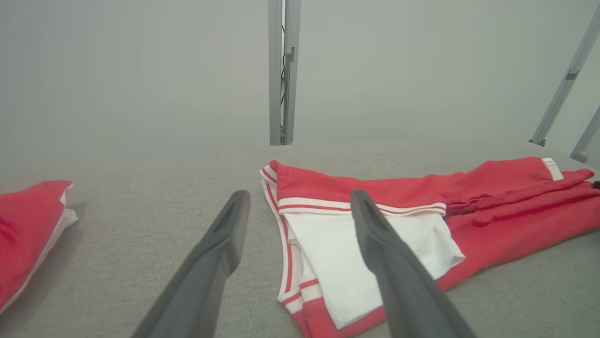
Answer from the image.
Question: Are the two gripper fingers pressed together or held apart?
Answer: The gripper fingers are held apart.

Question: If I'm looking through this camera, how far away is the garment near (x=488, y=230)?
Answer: 23.9 cm.

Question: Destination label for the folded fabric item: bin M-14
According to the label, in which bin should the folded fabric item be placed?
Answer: The folded fabric item should be placed in bin M-14.

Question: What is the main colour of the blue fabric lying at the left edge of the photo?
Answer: Red

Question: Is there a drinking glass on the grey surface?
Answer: No, there is not.

